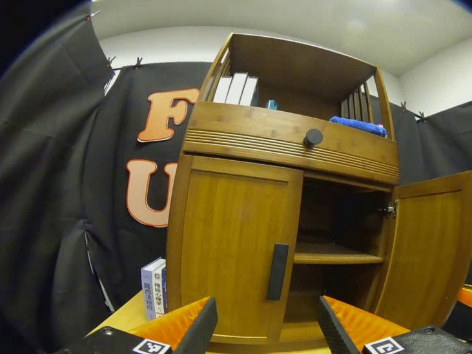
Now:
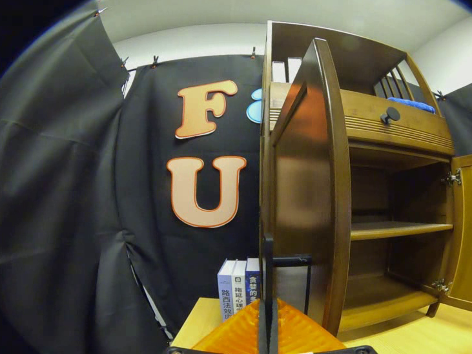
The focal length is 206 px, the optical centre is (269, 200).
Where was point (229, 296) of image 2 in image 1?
[150, 289]
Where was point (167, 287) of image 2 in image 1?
[119, 277]
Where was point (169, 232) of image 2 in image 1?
[123, 226]
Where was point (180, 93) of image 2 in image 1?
[150, 97]
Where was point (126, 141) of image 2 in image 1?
[98, 139]
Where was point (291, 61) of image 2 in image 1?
[237, 76]
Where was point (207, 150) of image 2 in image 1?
[163, 155]
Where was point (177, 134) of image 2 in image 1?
[139, 137]
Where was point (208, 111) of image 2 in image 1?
[170, 118]
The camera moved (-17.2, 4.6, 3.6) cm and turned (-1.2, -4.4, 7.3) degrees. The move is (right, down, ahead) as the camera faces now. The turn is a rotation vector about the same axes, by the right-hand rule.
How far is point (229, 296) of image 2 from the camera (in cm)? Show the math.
Same point in image 1: (150, 289)
Lens distortion: too large to triangulate
Depth by eye: about 47.8 cm
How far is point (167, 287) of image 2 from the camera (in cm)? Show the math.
Same point in image 1: (119, 277)
Lens distortion: too large to triangulate
Depth by eye: about 80.4 cm
